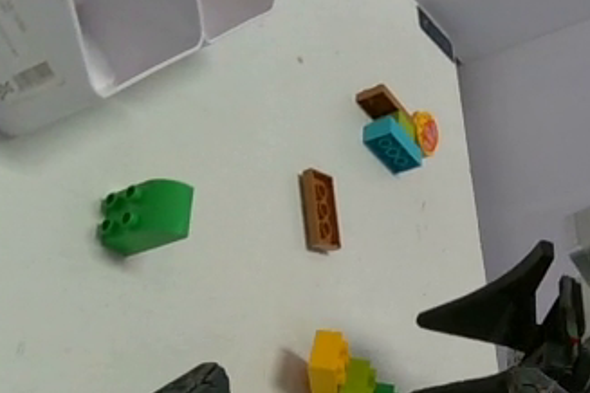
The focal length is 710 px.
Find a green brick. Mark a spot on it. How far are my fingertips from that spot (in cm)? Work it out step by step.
Where the fingertips would meet: pixel (367, 382), depth: about 14.9 cm
Green brick: pixel (143, 215), depth: about 38.0 cm
Forward = object depth - fingertip depth = 38.0 - 14.9 = 23.1 cm
Right of the fingertips: about -12.9 cm
Down from the fingertips: about -6.4 cm
Distance = sqrt(forward^2 + right^2 + down^2) = sqrt(23.1^2 + (-12.9)^2 + (-6.4)^2) = 27.2 cm
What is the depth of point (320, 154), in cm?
61.6
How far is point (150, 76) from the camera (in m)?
0.45
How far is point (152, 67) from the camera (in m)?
0.38
